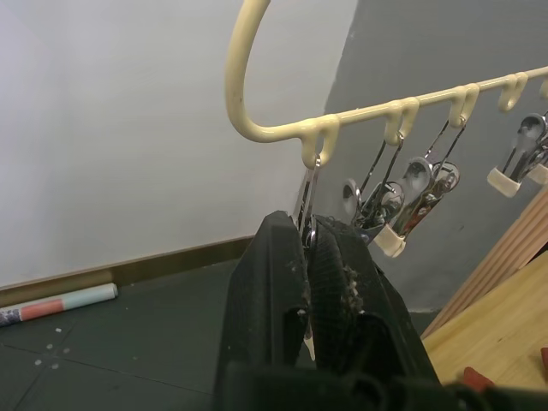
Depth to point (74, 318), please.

Roughly 0.950 meters.

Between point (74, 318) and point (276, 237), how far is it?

Roughly 1.079 meters.

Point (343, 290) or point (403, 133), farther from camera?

Point (403, 133).

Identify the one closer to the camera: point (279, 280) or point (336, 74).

Point (279, 280).

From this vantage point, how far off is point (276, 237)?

Roughly 0.077 meters.

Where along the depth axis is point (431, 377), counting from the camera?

Roughly 0.061 meters.

